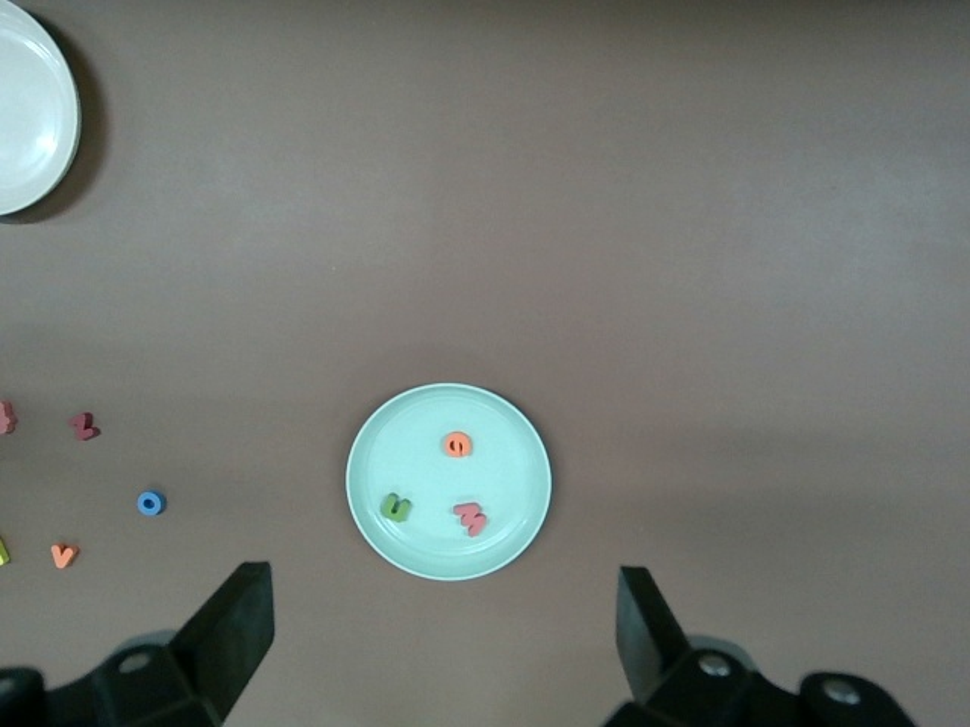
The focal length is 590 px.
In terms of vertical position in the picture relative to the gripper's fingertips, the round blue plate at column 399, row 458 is further up.
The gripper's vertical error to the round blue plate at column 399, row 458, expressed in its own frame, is 3 inches down.
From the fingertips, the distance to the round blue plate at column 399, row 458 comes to 17 inches.
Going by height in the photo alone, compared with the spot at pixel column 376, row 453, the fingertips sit lower.
